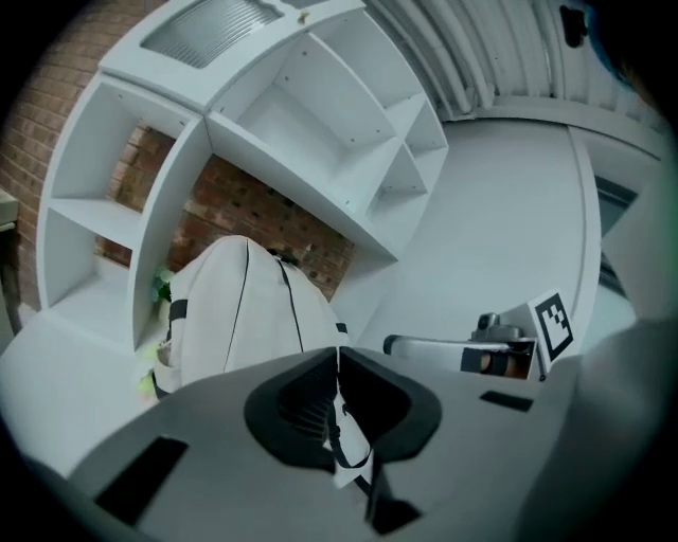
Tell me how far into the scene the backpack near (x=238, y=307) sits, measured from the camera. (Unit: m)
0.204 metres
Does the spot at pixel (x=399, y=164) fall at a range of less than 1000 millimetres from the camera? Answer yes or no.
yes
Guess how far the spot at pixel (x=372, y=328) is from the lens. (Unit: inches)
36.3 inches
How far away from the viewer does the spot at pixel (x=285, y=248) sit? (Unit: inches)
25.0 inches
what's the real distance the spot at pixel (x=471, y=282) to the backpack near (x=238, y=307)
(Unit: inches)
34.2 inches
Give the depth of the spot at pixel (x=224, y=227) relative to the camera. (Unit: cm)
47.4 centimetres
